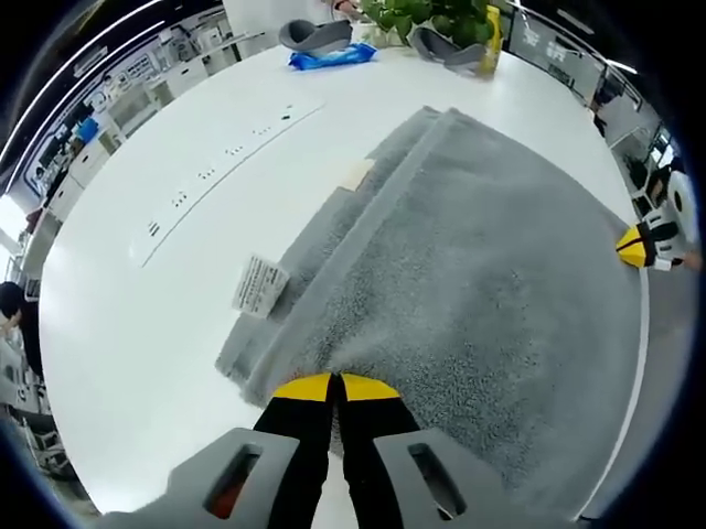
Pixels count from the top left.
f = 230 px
Checking: how far is the point at (311, 243) from my camera right now (centimeters)? Use a full sentence. In camera coordinates, the point at (311, 243) has a depth of 15.3 cm.
Checking: how far is the point at (254, 319) from my camera right now (centimeters)? Use a full sentence. In camera coordinates, the point at (254, 319) has a depth of 13.4 cm.
Checking: how far is the point at (474, 111) from my camera right now (centimeters)? Use a full sentence. In camera coordinates, the point at (474, 111) has a depth of 23.4 cm.
Checking: how far is the point at (160, 234) from my camera right now (centimeters)? Use a full sentence. In camera coordinates, the point at (160, 234) has a depth of 18.3 cm.
